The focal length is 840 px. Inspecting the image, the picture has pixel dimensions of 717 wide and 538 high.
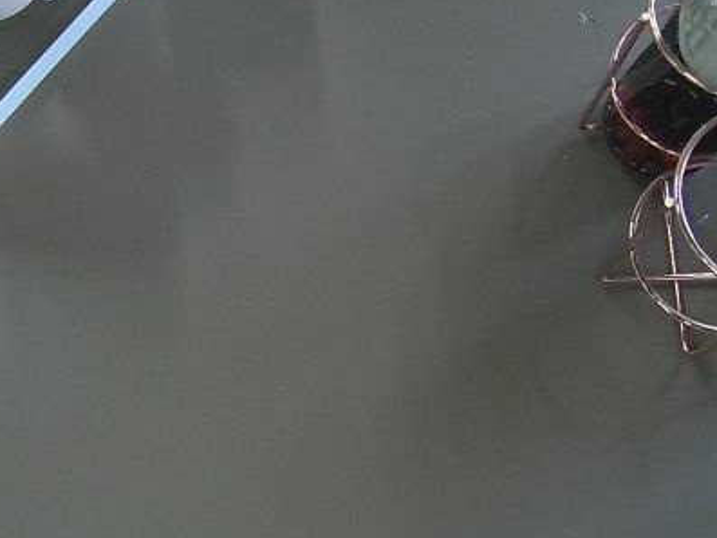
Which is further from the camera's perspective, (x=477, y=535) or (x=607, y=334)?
(x=607, y=334)

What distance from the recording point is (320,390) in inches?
17.27

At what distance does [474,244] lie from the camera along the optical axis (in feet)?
1.524

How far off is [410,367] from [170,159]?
17.9 cm

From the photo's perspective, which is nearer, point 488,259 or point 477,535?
point 477,535

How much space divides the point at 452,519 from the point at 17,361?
244mm

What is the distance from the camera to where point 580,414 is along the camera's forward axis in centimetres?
43.7

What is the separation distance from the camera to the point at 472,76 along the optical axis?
495 millimetres

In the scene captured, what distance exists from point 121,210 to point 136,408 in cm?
11.3

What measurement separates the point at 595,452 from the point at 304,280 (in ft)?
0.578

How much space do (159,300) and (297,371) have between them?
0.085m

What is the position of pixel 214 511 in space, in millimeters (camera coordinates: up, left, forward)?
(-124, 74, 419)

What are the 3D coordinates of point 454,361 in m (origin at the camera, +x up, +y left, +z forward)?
(-0.049, -0.050, 0.444)

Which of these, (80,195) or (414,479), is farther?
(80,195)

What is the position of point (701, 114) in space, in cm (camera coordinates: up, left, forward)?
(7.0, -15.6, 39.7)

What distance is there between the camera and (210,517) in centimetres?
41.8

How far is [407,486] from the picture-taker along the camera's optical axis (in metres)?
0.425

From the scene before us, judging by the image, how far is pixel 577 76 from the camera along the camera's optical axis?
1.625 feet

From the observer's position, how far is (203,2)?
20.00 inches

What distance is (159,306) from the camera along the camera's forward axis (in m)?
0.452

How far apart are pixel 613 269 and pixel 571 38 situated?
14.0cm
